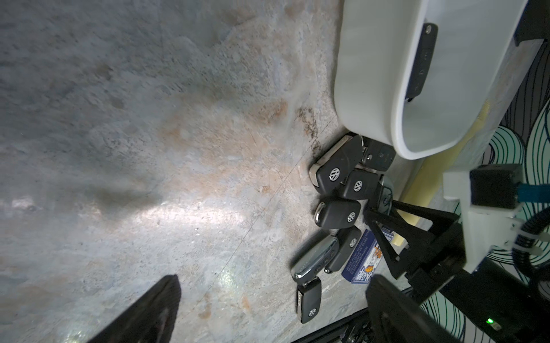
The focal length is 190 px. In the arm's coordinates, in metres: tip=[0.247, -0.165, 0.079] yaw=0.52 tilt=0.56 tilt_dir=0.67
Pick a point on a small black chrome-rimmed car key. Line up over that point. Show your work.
Small black chrome-rimmed car key: at (348, 236)
Spot straight below the gripper: (223, 211)
Gap right in the image ~ 0.148 m
Gap up in the image ~ -0.077 m
Image right, in the arm's axes = (cos(yaw), sin(yaw)) = (cos(0.52), sin(0.52)) = (0.868, 0.497)
Image up, in the arm's axes = (-sin(yaw), cos(yaw)) = (-0.497, 0.868)
Move = gap right * image right + gap up * image up = 0.148 * (0.868, 0.497) + (-0.077) * (-0.497, 0.868) = (0.167, 0.007) m
Goal = tip + move = (0.247, -0.165) + (0.167, 0.007) = (0.414, -0.158) m
Length of the move = sqrt(0.167**2 + 0.007**2) = 0.167 m
Lined up already (within 0.02 m)? 0.167 >= 0.02, so no
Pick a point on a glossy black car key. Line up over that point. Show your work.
Glossy black car key: at (361, 181)
Spot straight below the gripper: (223, 211)
Gap right in the image ~ 0.150 m
Gap up in the image ~ -0.005 m (measured in the arm's xy plane; from this camera angle, the point appears above the landing spot)
Image right, in the arm's axes = (cos(yaw), sin(yaw)) = (cos(0.52), sin(0.52)) = (0.868, 0.497)
Image up, in the arm's axes = (-sin(yaw), cos(yaw)) = (-0.497, 0.868)
Move = gap right * image right + gap up * image up = 0.150 * (0.868, 0.497) + (-0.005) * (-0.497, 0.868) = (0.133, 0.070) m
Goal = tip + move = (0.247, -0.165) + (0.133, 0.070) = (0.380, -0.095) m
Length of the move = sqrt(0.133**2 + 0.070**2) = 0.150 m
Lined up already (within 0.02 m)? 0.150 >= 0.02, so no
